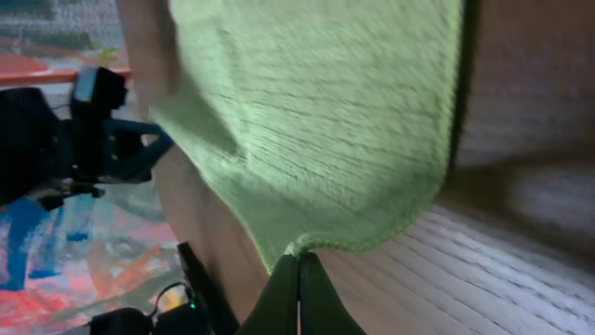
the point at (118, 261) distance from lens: 120.0 cm.
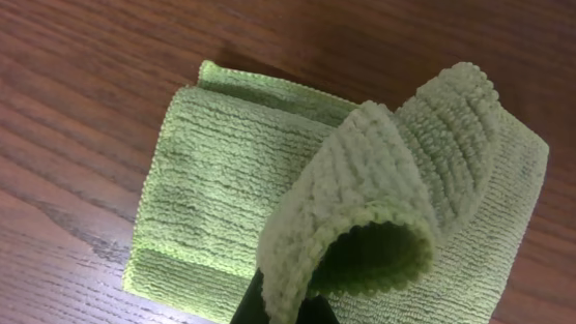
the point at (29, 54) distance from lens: 16.0 cm.
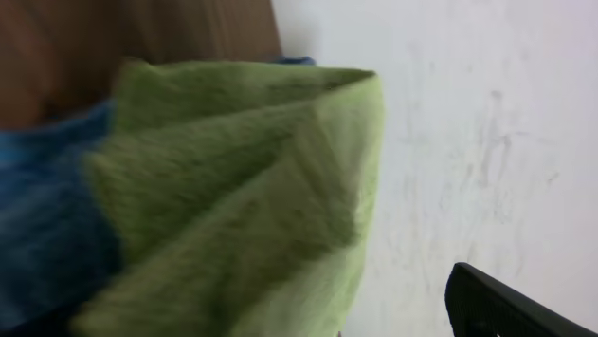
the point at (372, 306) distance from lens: 40.2 cm.
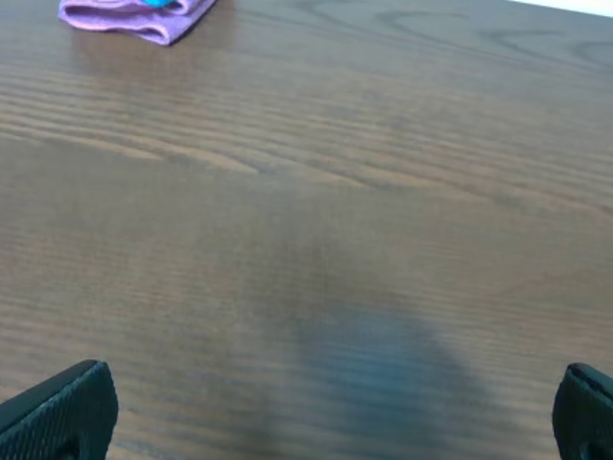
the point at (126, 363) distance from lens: 22.8 cm.
